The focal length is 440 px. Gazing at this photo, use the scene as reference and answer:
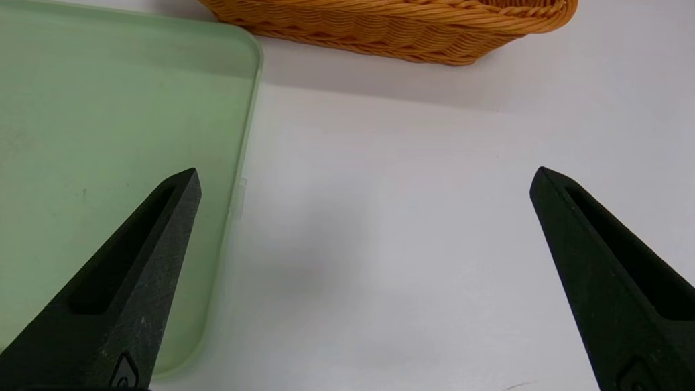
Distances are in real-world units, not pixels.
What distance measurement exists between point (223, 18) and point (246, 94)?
0.067 m

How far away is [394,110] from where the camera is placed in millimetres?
352

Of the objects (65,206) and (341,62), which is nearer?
(65,206)

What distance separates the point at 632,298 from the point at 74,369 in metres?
0.092

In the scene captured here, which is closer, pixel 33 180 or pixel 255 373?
pixel 255 373

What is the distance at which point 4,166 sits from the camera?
0.299 metres

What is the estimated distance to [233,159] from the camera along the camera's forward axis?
0.321 m

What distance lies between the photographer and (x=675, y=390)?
0.068 m

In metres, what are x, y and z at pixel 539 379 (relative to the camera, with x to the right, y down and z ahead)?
(0.125, 0.120, 0.287)

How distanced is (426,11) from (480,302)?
0.643 feet

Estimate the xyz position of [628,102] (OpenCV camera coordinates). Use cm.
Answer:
(23.9, -7.9, 38.1)

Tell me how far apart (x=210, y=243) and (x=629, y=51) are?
1.312ft

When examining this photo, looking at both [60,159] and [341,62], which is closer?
[60,159]

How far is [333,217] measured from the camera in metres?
0.313

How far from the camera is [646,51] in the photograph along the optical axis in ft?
1.331

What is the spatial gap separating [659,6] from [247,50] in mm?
392

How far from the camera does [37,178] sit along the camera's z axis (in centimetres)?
29.8

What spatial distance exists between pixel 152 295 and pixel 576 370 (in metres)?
0.297

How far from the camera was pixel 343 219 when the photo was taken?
31.3 centimetres

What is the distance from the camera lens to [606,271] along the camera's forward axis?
0.086 meters

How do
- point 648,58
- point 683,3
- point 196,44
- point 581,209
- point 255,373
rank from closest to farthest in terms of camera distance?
point 581,209 < point 255,373 < point 196,44 < point 648,58 < point 683,3

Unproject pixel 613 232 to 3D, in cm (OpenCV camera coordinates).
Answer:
(5.6, 0.8, 9.5)

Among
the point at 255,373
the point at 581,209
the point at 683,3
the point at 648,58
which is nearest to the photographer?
the point at 581,209
